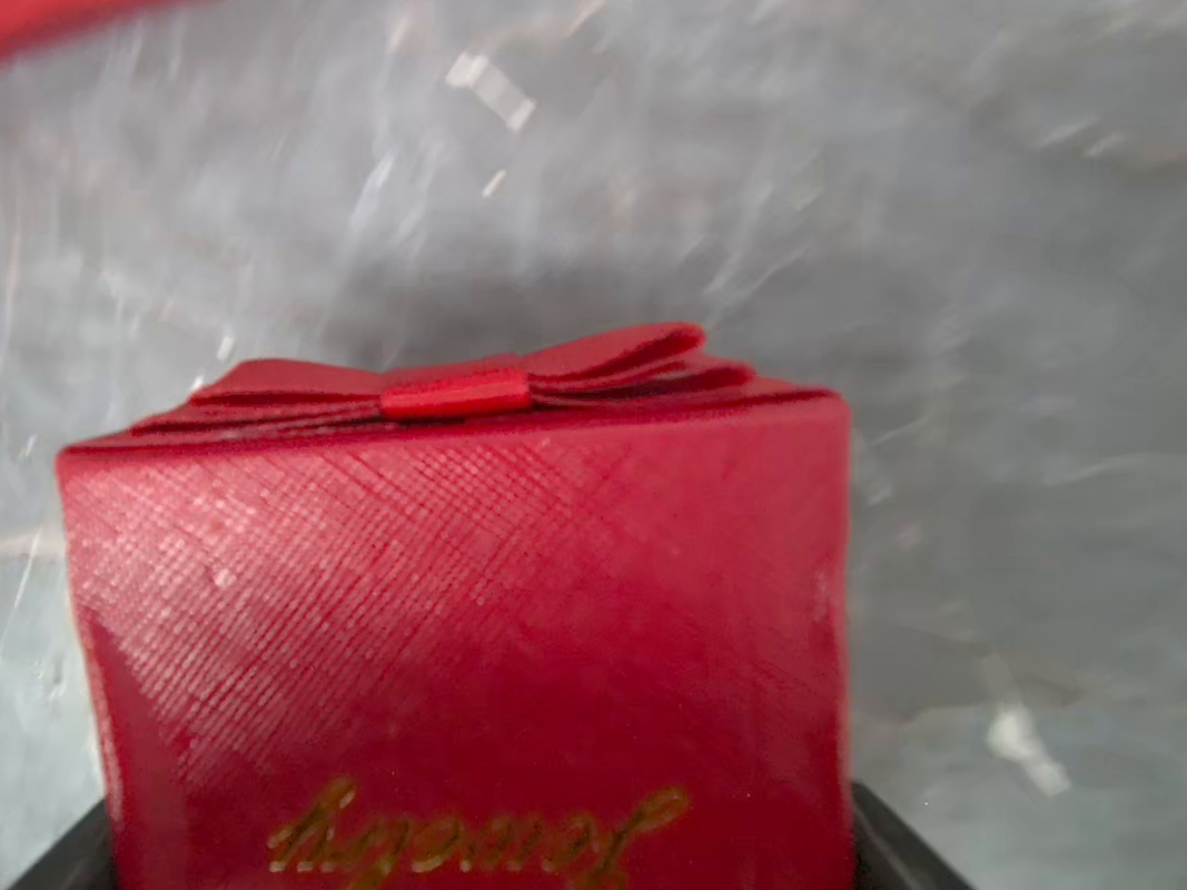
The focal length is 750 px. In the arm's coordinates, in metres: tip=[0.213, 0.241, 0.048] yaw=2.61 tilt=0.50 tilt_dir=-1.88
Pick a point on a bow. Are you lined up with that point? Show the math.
Bow: at (561, 385)
Spot straight below the gripper: (489, 824)
Error right in the picture ≈ 0.009 m
Error up in the picture ≈ 0.052 m
Picture right, in the arm's axes = (cos(yaw), sin(yaw)) = (cos(2.61), sin(2.61)) = (-0.862, 0.507)
Picture up, in the arm's axes = (-sin(yaw), cos(yaw)) = (-0.507, -0.862)
Move = error right × picture right + error up × picture up = 0.009 × (-0.862, 0.507) + 0.052 × (-0.507, -0.862) = (-0.034, -0.040) m
New position = tip + move = (0.213, 0.241) + (-0.034, -0.040) = (0.179, 0.201) m
Distance to move = √((-0.034)² + (-0.040)²) = 0.052 m
Lined up (within 0.02 m)? 0.052 ≥ 0.02, so no
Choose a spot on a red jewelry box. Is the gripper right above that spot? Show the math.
Red jewelry box: at (465, 603)
Spot straight below the gripper: (489, 824)
Error right in the picture ≈ 0.000 m
Error up in the picture ≈ 0.031 m
Picture right, in the arm's axes = (cos(yaw), sin(yaw)) = (cos(2.61), sin(2.61)) = (-0.862, 0.507)
Picture up, in the arm's axes = (-sin(yaw), cos(yaw)) = (-0.507, -0.862)
Move = error right × picture right + error up × picture up = 0.000 × (-0.862, 0.507) + 0.031 × (-0.507, -0.862) = (-0.016, -0.027) m
New position = tip + move = (0.213, 0.241) + (-0.016, -0.027) = (0.197, 0.214) m
Distance to move = √((-0.016)² + (-0.027)²) = 0.031 m
Lined up (within 0.02 m)? 0.031 ≥ 0.02, so no
